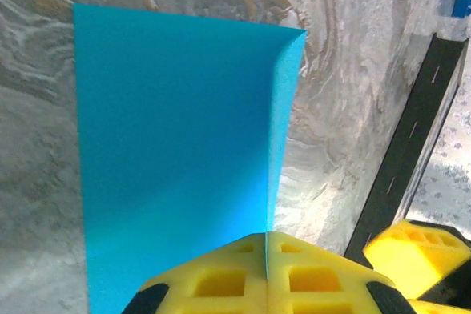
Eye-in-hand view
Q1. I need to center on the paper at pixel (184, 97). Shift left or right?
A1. left

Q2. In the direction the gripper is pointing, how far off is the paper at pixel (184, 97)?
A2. ~2.2 centimeters

